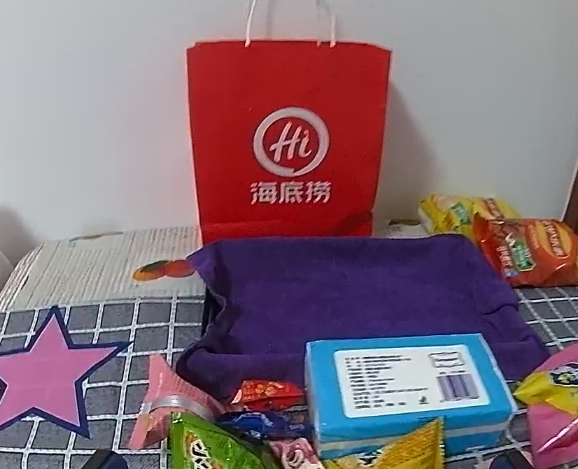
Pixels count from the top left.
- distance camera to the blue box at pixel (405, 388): 29 cm
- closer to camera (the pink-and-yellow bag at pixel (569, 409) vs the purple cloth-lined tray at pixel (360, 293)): the pink-and-yellow bag
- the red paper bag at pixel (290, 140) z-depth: 49 cm
